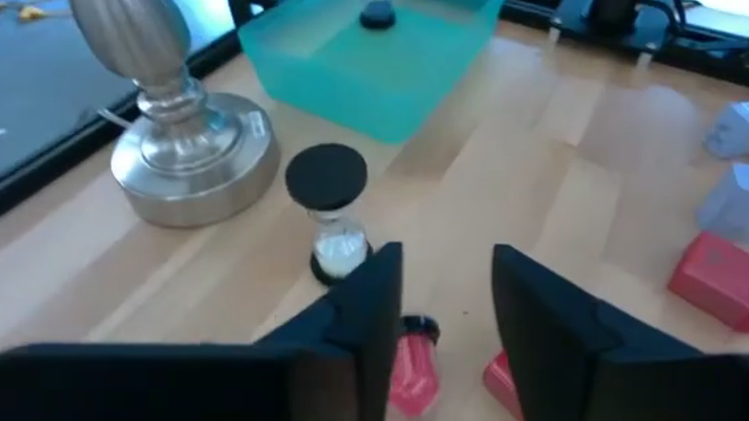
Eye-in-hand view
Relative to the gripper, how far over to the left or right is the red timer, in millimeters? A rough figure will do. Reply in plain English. The left/right displacement of the red timer relative to the tool tip is 6 millimetres to the left.
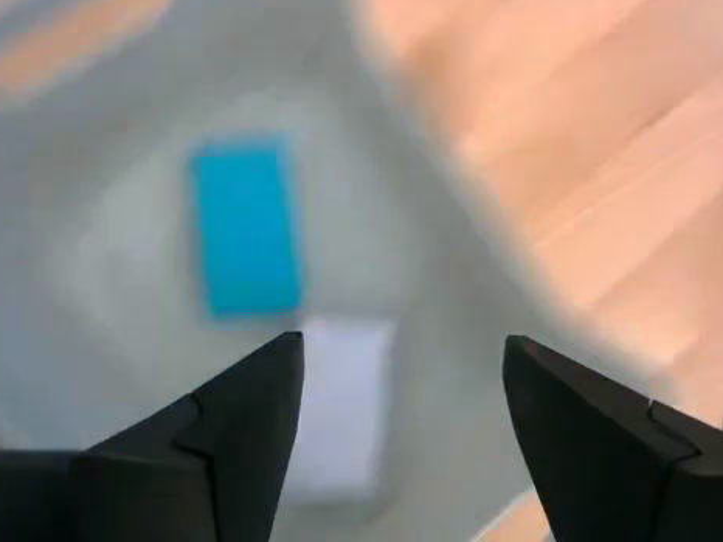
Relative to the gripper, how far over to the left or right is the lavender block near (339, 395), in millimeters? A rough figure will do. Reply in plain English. The left/right displacement of the lavender block near (339, 395) relative to the tool tip is 17 millimetres to the left.
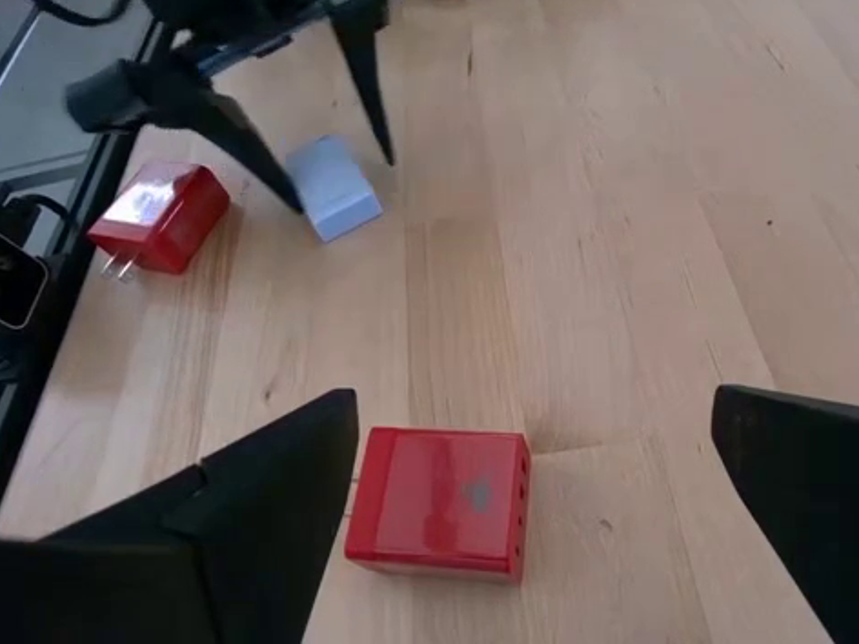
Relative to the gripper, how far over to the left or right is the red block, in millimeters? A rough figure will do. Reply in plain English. The left/right displacement of the red block relative to the tool tip is 27 millimetres to the left.
